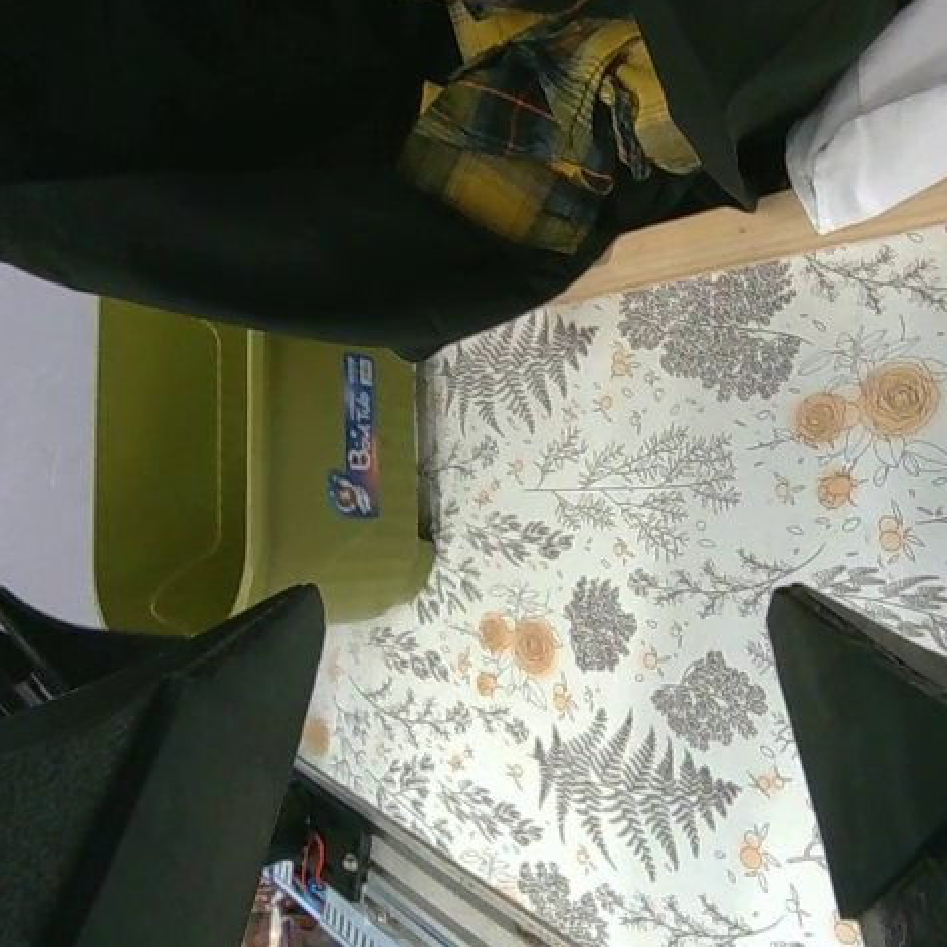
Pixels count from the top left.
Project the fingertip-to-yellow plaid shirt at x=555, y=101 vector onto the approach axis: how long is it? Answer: 32 centimetres
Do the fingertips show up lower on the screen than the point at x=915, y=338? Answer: yes
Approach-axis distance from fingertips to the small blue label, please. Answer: 27 centimetres
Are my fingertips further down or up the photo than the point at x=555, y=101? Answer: down
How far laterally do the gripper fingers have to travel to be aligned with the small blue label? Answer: left 14 centimetres
